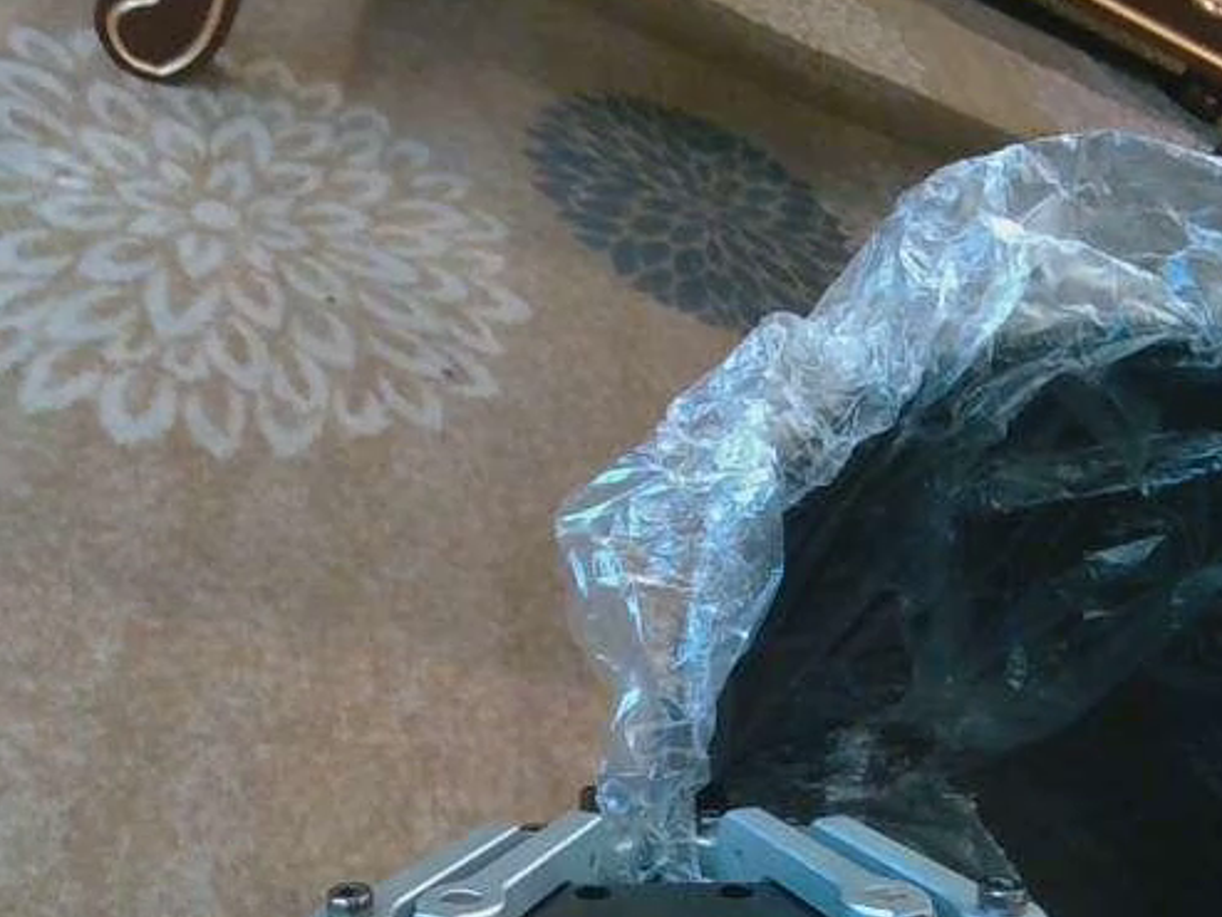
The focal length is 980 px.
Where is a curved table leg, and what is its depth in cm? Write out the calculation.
Pixel: (167, 11)
Edge pixels: (95, 24), (231, 24)
Span in pixels = 231 - 95 = 136 px
True span ≈ 9.9 cm
Depth = focal length * true span / span in pixels = 980 * 9.9 / 136 = 71.3 cm
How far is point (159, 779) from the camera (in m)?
0.447
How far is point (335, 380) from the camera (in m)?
0.636
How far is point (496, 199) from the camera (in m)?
0.830
